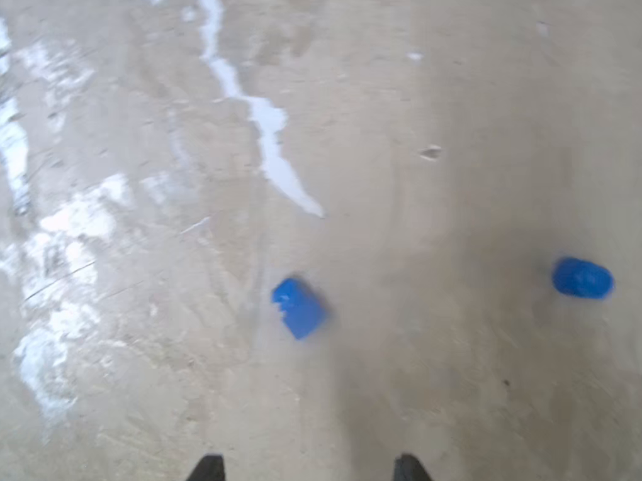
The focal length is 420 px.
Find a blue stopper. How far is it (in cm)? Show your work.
Pixel: (303, 312)
Edge pixels: (280, 283), (314, 330)
Apparent size = sqrt((314 - 280)**2 + (330 - 283)**2) = 58 px
Physical size ~ 2.2 cm
Distance = focal length * physical size / apparent size = 420 * 2.2 / 58 = 15.9 cm
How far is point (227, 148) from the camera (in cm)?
16.8
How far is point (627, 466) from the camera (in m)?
0.208
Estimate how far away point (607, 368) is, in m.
0.202
